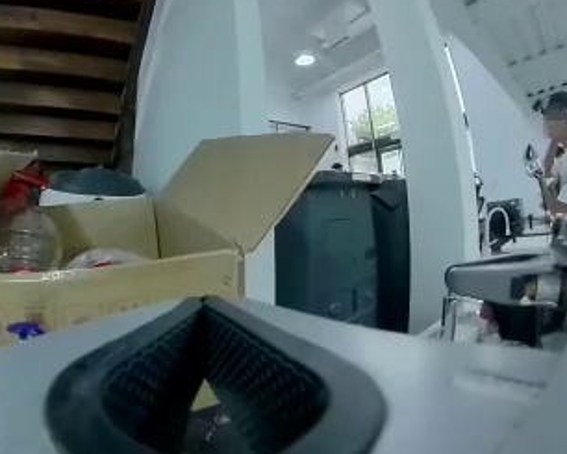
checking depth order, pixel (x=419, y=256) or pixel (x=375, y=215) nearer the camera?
Pixel (x=419, y=256).
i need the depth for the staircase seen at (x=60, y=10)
3.0 feet.
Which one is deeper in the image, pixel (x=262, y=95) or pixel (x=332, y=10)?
Pixel (x=332, y=10).
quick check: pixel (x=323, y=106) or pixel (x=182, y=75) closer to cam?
Pixel (x=182, y=75).
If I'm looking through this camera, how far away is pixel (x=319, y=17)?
15.3 feet.
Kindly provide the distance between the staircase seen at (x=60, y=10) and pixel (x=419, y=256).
7.5 feet.
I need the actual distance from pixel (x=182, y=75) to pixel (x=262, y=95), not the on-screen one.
1.9 feet.
